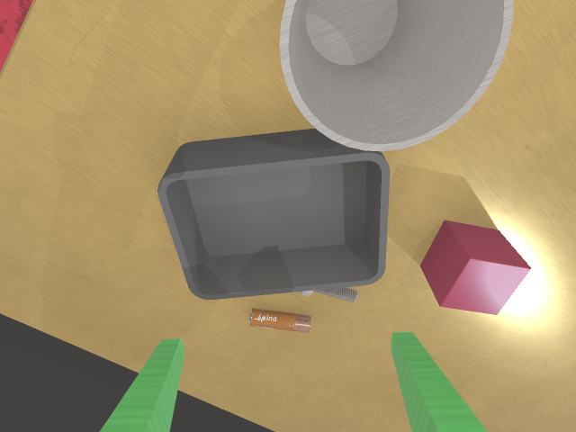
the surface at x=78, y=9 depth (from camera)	200 millimeters.
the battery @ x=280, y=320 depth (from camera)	315 millimeters.
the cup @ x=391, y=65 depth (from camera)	195 millimeters.
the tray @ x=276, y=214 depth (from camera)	269 millimeters.
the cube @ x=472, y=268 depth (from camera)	246 millimeters.
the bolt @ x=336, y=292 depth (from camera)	297 millimeters.
